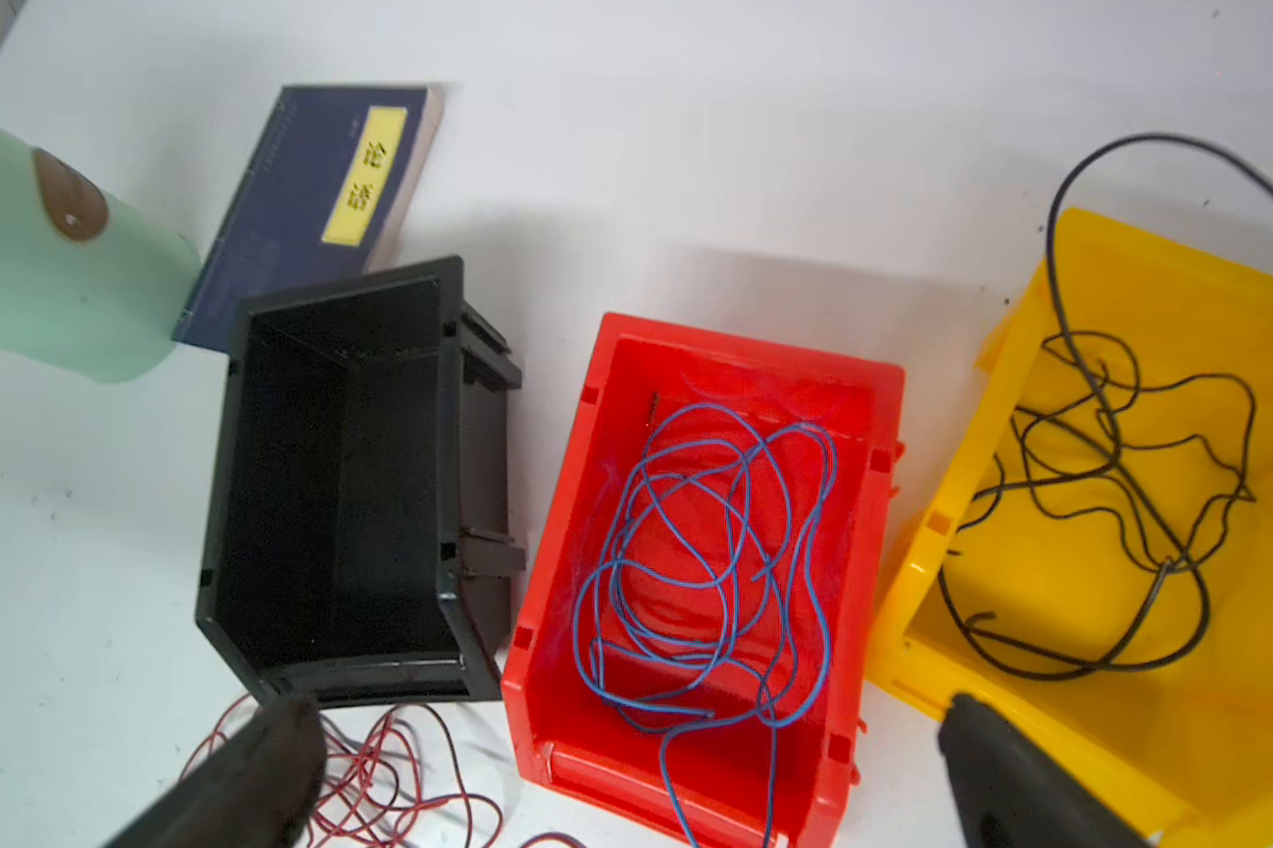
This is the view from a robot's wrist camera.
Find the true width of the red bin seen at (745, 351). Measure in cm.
11.7 cm
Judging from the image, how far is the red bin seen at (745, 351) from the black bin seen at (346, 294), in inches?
7.3 in
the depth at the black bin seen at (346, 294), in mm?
303 mm
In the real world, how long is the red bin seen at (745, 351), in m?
0.180 m
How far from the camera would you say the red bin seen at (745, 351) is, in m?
0.250 m
